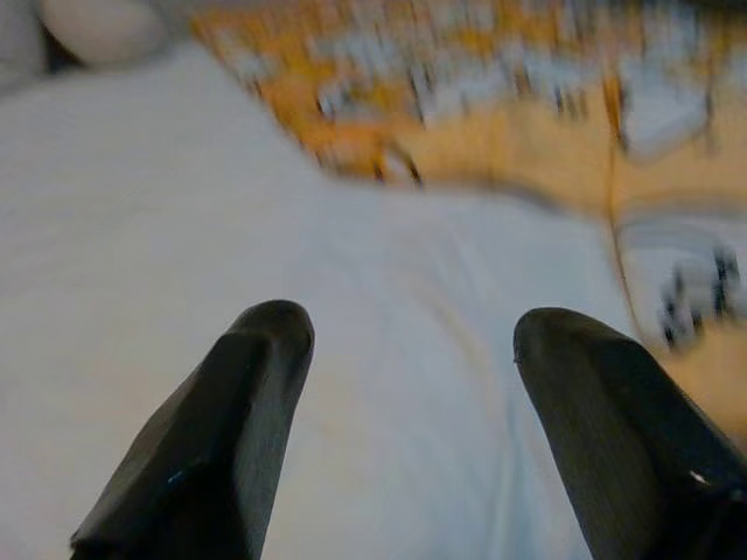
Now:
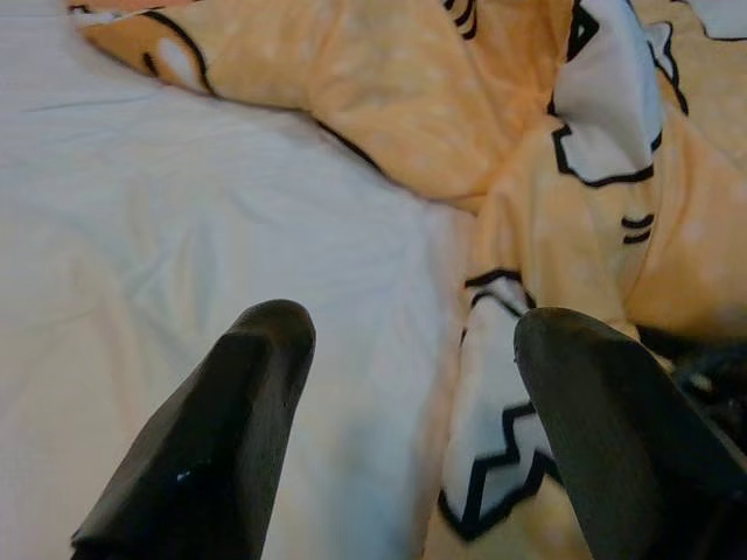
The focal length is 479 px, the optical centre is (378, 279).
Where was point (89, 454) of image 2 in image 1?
[440, 382]
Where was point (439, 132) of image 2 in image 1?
[588, 173]
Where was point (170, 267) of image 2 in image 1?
[442, 281]
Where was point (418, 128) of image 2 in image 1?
[572, 173]
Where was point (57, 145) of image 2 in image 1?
[342, 228]
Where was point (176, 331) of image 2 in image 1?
[462, 314]
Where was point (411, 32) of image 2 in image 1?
[546, 117]
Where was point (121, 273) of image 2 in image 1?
[414, 289]
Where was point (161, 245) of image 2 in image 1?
[431, 270]
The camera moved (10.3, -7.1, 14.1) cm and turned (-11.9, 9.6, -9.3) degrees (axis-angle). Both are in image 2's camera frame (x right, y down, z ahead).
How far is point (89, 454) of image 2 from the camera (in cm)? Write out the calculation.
In image 1: (440, 382)
Lens distortion: small
Without the rotation = (440, 382) rotated by (11.9, -9.6, 9.3) degrees = (350, 283)
Parallax in x = 350 - 89 = 261 px
Pixels from centre = 350 - 378 = -28 px
Depth = (focal length × move right - pixels from centre × move ahead) / parallax = (479 × 10.3 - (-28) × 14.1) / 261 = (4933.7 - (-394.8)) / 261 = 5328.5 / 261 = 20.4 cm
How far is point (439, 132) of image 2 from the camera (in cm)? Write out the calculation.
In image 1: (588, 173)
Lens distortion: small
Without the rotation = (588, 173) rotated by (11.9, -9.6, 9.3) degrees = (530, 103)
Parallax in x = 530 - 439 = 91 px
Pixels from centre = 530 - 378 = 152 px
Depth = (focal length × move right - pixels from centre × move ahead) / parallax = (479 × 10.3 - 152 × 14.1) / 91 = (4933.7 - 2143.2) / 91 = 2790.5 / 91 = 30.7 cm
